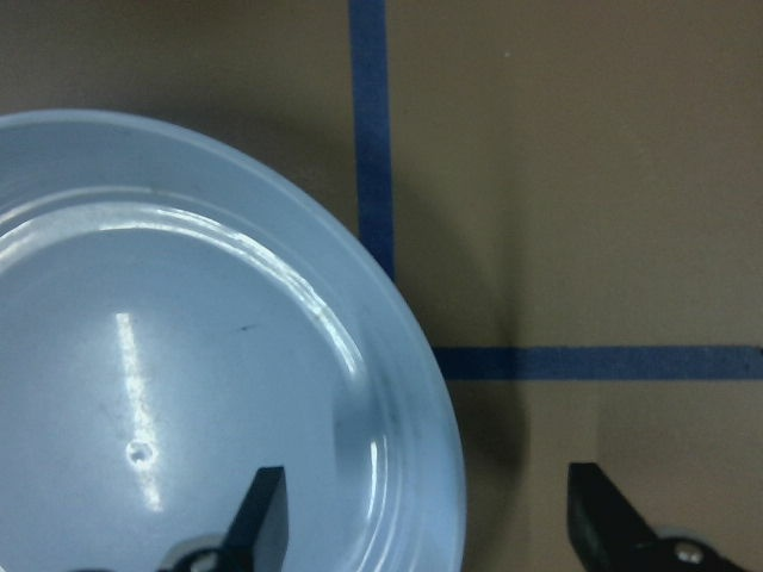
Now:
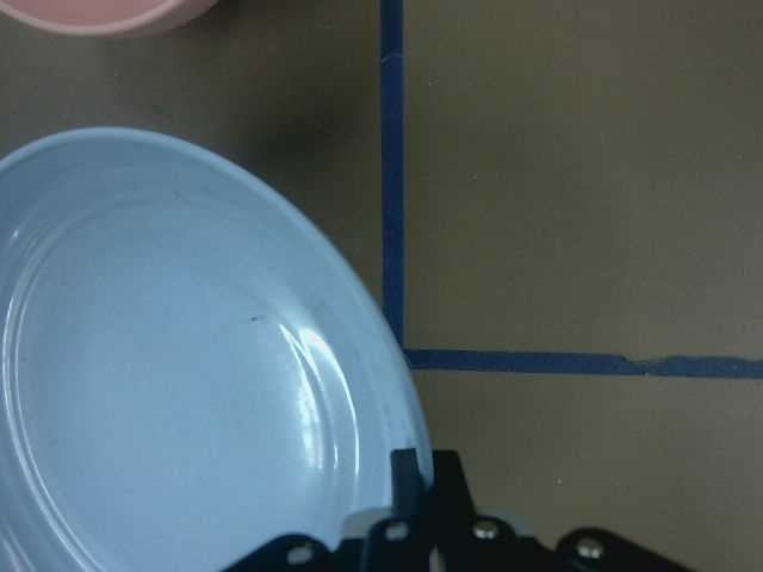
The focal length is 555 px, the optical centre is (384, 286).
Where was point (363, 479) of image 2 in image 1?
out of view
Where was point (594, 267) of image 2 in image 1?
[712, 200]
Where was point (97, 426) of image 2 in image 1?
out of view
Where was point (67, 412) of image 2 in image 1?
out of view
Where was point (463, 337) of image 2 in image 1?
[494, 326]
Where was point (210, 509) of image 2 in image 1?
out of view
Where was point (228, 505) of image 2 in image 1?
out of view
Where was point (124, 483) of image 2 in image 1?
out of view
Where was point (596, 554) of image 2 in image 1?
on the gripper
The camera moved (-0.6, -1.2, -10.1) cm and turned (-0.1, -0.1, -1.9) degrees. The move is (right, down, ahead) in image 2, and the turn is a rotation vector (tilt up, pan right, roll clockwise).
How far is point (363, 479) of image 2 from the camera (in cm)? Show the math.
Same point in image 1: out of view, so can't triangulate
Estimated depth ≈ 17.3 cm
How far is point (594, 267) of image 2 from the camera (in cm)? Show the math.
Same point in image 1: (712, 200)
Lens distortion: small
With the camera's turn undone = (712, 200) rotated by (0.1, 0.1, 1.9) degrees = (716, 210)
Disparity in x = 716 - 594 = 122 px
Pixels from centre = 716 - 384 = 332 px
Depth = (focal length · move right - pixels from centre · move ahead) / disparity = (555 · (-0.6) - 332 · (-10.1)) / 122 = (-333 - (-3353.2)) / 122 = 3020.2 / 122 = 24.8 cm
